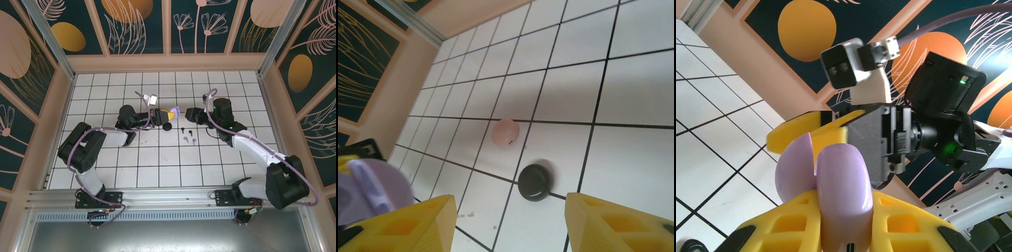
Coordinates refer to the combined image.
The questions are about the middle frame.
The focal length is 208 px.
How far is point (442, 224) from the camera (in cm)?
7.7
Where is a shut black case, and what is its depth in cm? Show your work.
Pixel: (534, 182)
Edge pixels: (535, 163), (535, 201)
Size in pixels = 201 - 163 = 38 px
Physical size ≈ 4.8 cm
Distance from the camera = focal length × physical size / size in pixels = 208 × 4.8 / 38 = 26.3 cm
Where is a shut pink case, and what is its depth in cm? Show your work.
Pixel: (505, 131)
Edge pixels: (498, 145), (511, 119)
Size in pixels = √((511 - 498)² + (145 - 119)²) = 29 px
Physical size ≈ 4.7 cm
Distance from the camera = focal length × physical size / size in pixels = 208 × 4.7 / 29 = 33.7 cm
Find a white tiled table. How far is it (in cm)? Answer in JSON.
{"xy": [632, 110], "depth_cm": 24.4}
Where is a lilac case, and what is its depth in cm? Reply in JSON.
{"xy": [374, 190], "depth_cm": 9.8}
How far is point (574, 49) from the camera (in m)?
0.339
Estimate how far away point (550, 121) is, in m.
0.313
